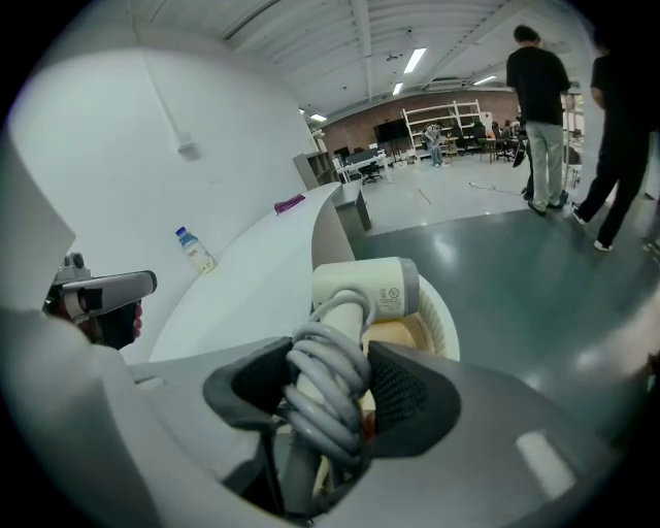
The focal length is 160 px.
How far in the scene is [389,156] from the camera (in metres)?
4.751

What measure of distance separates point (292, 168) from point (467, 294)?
1763 millimetres

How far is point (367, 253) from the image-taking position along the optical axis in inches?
61.40

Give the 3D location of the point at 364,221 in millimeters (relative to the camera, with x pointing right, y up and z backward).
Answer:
(476, 604, -2178)

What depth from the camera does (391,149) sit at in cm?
456.5

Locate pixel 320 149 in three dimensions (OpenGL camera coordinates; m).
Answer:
(-0.173, 1.732, -2.051)

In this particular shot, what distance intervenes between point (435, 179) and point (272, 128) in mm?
3399

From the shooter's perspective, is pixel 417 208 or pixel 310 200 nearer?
pixel 310 200

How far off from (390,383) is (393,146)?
6.423m

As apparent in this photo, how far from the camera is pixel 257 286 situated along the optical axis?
292 millimetres

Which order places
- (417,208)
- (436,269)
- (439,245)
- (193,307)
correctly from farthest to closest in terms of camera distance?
1. (417,208)
2. (439,245)
3. (436,269)
4. (193,307)

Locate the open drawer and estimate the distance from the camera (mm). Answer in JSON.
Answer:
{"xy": [442, 321], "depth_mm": 171}

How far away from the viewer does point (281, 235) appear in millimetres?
466

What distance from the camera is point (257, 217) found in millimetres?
911

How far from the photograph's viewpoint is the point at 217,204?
666 millimetres

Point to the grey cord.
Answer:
(328, 361)

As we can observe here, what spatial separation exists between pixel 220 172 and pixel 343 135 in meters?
5.569

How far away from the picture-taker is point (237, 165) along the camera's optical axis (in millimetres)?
786

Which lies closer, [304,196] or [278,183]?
[304,196]
